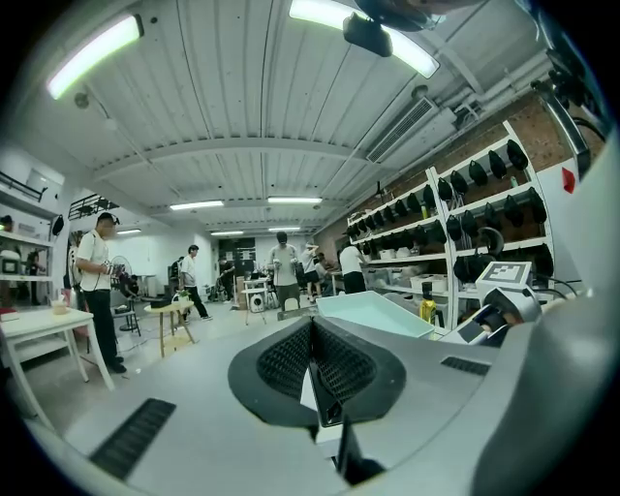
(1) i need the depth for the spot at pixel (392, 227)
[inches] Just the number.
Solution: 94
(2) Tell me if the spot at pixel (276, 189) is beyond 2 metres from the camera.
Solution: Yep
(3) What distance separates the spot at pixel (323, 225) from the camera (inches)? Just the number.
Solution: 212
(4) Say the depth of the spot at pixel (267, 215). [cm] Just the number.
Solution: 484
